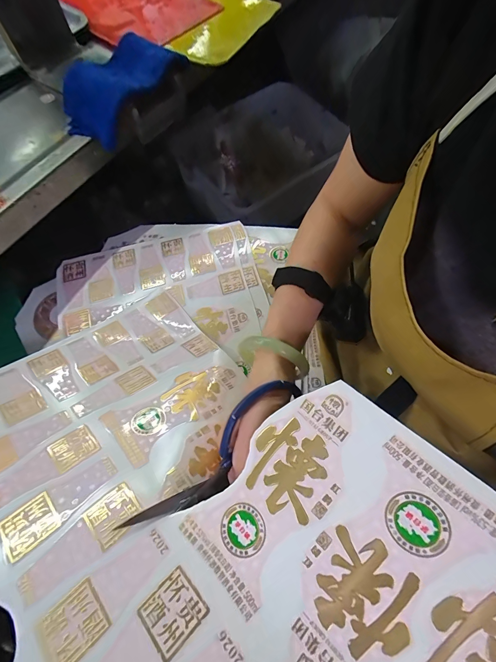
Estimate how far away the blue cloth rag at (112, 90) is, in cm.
43.2
